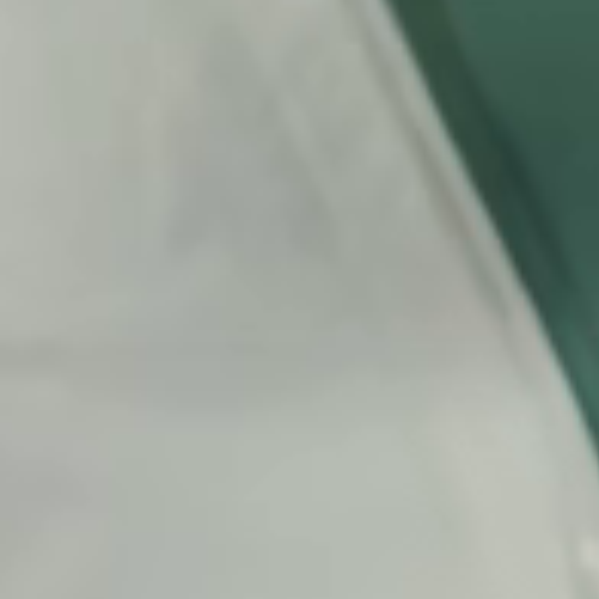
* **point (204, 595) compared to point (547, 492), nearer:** point (547, 492)
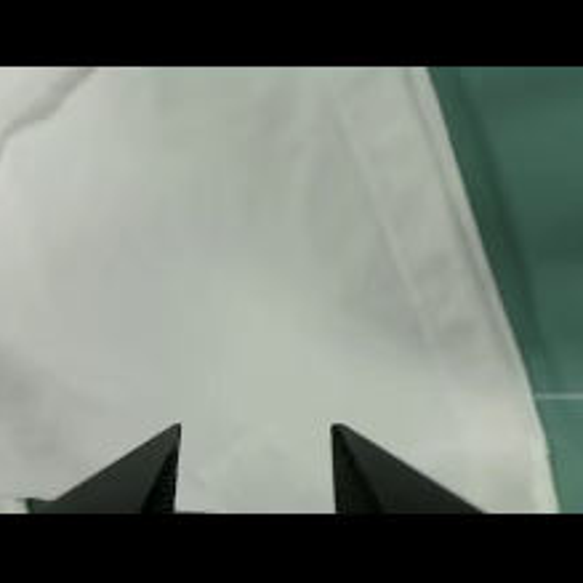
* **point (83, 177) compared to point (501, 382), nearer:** point (501, 382)
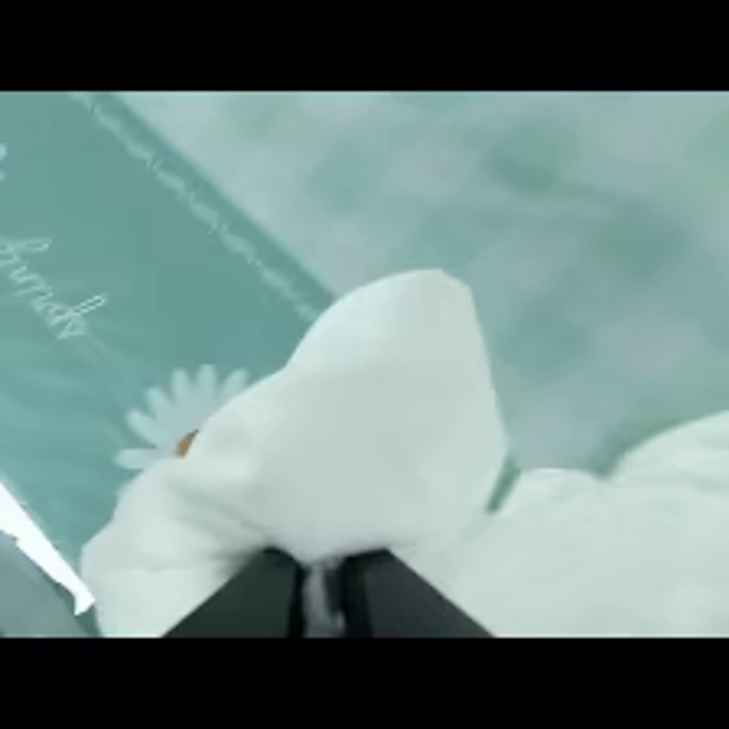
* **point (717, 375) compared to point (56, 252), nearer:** point (717, 375)
